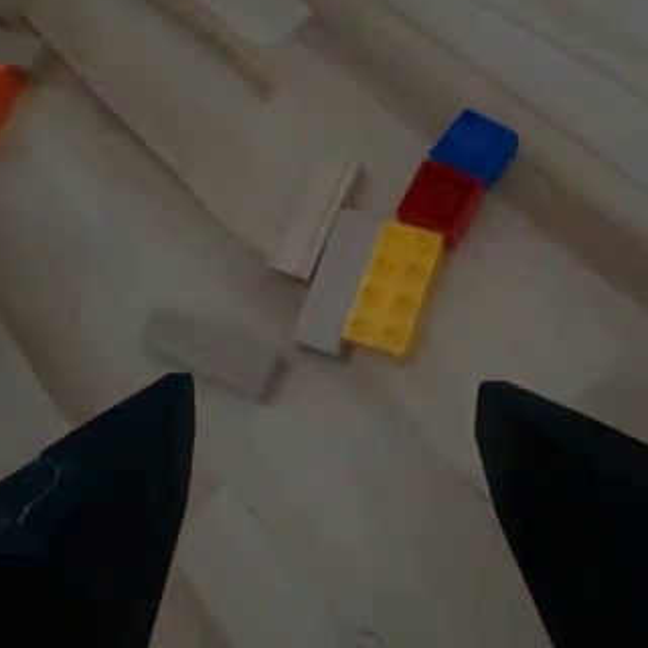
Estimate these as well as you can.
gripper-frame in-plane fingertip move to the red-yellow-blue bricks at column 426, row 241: right 0.060 m and down 0.037 m
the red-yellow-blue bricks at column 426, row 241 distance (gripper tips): 0.226 m
